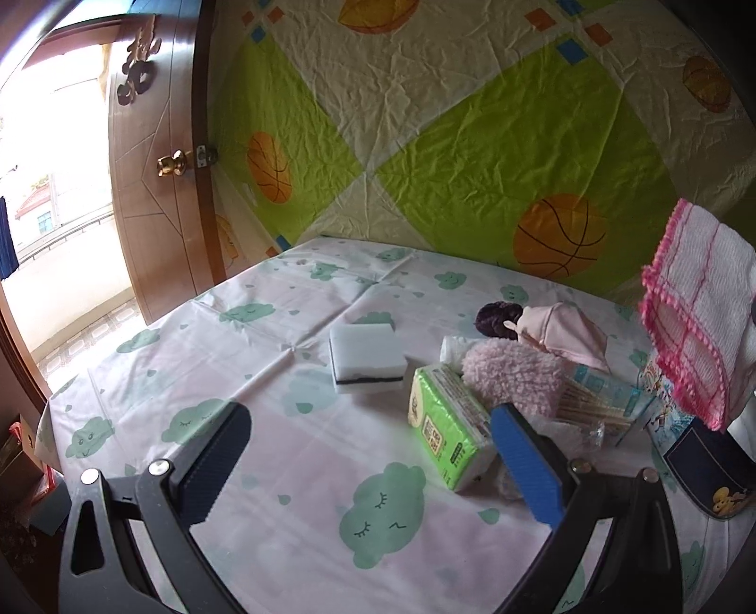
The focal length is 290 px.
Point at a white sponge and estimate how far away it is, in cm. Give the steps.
Pixel: (366, 352)
Opposite edges: (329, 355), (402, 349)
Apparent size = sqrt((402 - 329)**2 + (355 - 349)**2) = 73 px
Physical size ~ 5.7 cm
Depth = focal length * physical size / apparent size = 290 * 5.7 / 73 = 22.6 cm
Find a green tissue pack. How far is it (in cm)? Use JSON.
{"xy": [448, 429], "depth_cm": 15.0}
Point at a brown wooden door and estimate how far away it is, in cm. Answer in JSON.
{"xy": [156, 189], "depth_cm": 60.2}
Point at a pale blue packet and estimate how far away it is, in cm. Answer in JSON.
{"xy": [599, 396], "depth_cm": 14.8}
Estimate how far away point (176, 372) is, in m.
0.234
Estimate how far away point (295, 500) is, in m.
0.147
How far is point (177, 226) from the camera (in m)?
0.633
